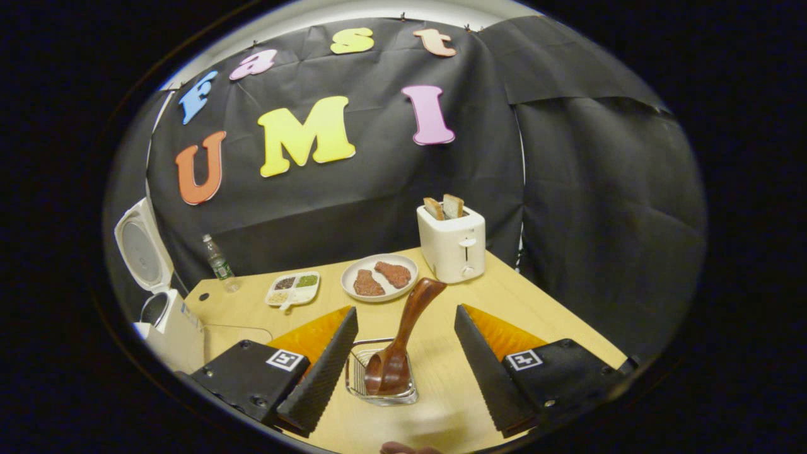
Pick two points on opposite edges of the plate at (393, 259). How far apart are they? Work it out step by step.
Real size ≈ 20.3 cm
Opposite edges: (341, 283), (417, 272)
Size in pixels = √((417 - 341)² + (283 - 272)²) = 77 px
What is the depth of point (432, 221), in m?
0.452
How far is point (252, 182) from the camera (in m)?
0.575
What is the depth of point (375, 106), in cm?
62.9
